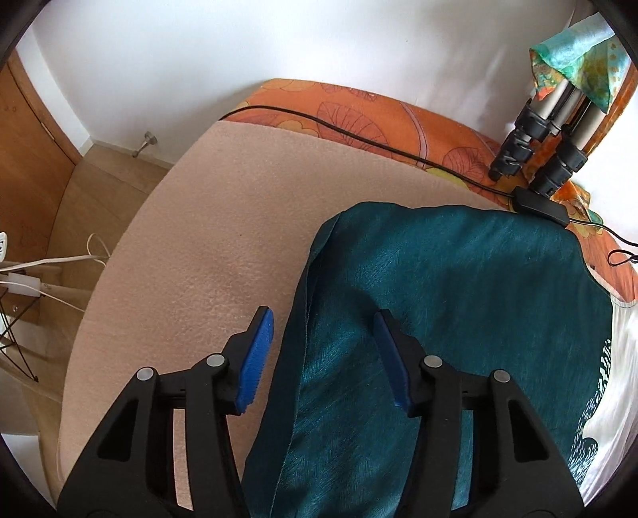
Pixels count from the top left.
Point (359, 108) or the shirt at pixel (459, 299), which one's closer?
The shirt at pixel (459, 299)
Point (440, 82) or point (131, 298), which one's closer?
Point (131, 298)
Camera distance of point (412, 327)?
4.4 in
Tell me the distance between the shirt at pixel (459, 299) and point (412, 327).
1.3 in
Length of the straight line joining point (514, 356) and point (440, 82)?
8.8 in
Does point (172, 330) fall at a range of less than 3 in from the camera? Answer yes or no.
No
